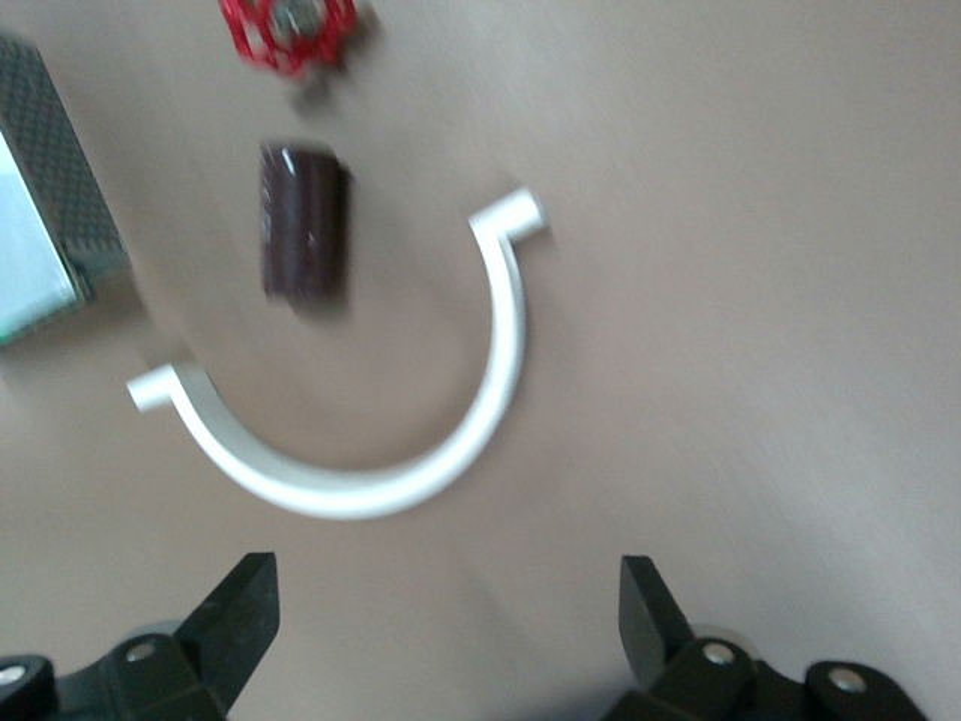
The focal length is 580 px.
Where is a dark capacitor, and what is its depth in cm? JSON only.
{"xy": [302, 223], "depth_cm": 23.5}
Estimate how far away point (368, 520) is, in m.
0.274
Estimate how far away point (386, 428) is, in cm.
26.5
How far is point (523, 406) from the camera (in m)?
0.252
